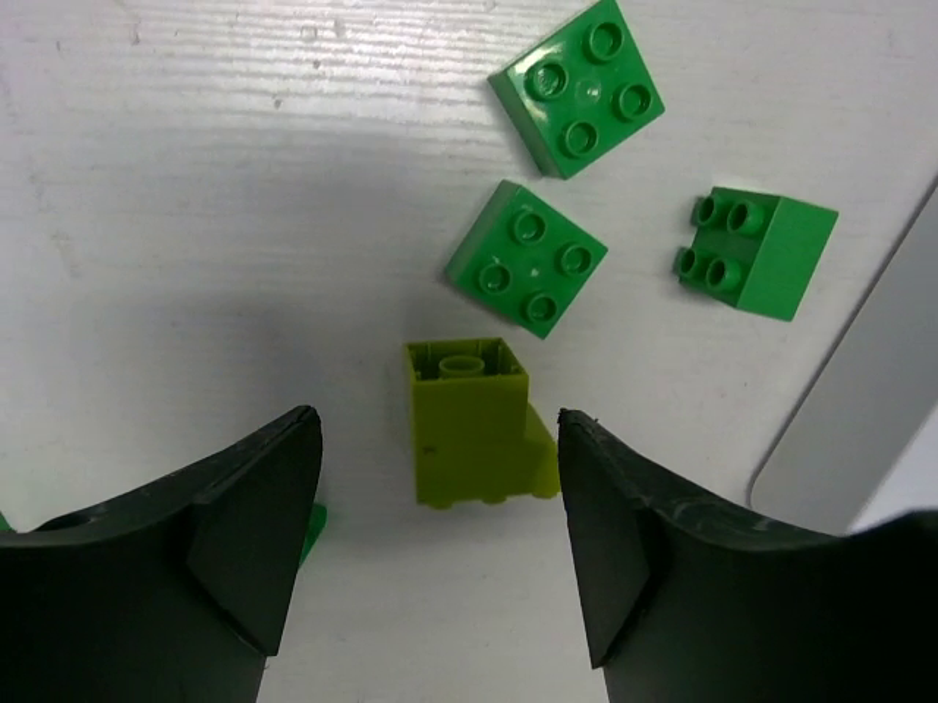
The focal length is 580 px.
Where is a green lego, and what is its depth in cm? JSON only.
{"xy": [578, 94], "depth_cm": 14.2}
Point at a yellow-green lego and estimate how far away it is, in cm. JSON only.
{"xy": [484, 445], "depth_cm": 15.9}
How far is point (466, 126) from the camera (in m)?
0.159
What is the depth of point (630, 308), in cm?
18.6
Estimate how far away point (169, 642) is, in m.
0.074
